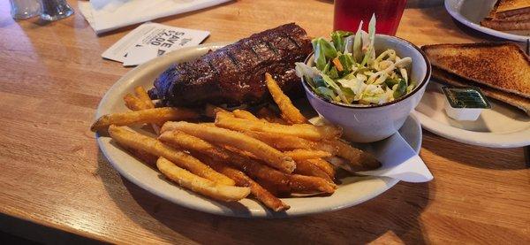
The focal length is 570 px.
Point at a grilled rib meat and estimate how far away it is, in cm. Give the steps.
Location: (236, 71)
Edges: (153, 97), (310, 46)
Span in pixels = √((310 − 153)² + (97 − 46)²) = 165 px
Real span ≈ 17.8 cm
Distance from the camera = focal length × real span ÷ span in pixels = 570 × 17.8 ÷ 165 = 61.5 cm
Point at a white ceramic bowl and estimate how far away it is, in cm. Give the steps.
Location: (379, 113)
Edges: (336, 125), (428, 61)
Span in pixels = √((428 − 336)² + (125 − 61)²) = 112 px
Real span ≈ 10.4 cm
Distance from the camera = focal length × real span ÷ span in pixels = 570 × 10.4 ÷ 112 = 52.9 cm
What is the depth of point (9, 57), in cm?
82.7
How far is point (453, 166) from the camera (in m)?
0.579
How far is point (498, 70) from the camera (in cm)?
67.2
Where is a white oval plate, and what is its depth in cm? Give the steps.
Location: (245, 205)
Edges: (96, 115), (377, 195)
Span in pixels = √((377 − 96)² + (195 − 115)²) = 292 px
Real span ≈ 26.1 cm
Distance from the camera = focal length × real span ÷ span in pixels = 570 × 26.1 ÷ 292 = 50.9 cm
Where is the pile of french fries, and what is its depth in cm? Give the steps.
Location: (237, 148)
Edges: (91, 129), (377, 166)
Span in pixels = √((377 − 91)² + (166 − 129)²) = 288 px
Real span ≈ 26.1 cm
Distance from the camera = focal length × real span ÷ span in pixels = 570 × 26.1 ÷ 288 = 51.7 cm
